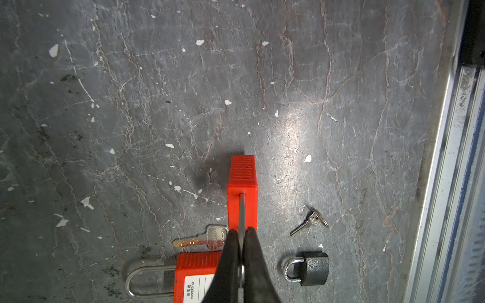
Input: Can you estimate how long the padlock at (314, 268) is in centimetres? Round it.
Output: 5cm
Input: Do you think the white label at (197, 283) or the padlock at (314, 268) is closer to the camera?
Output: the white label
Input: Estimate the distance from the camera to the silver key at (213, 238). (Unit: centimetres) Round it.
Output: 17cm
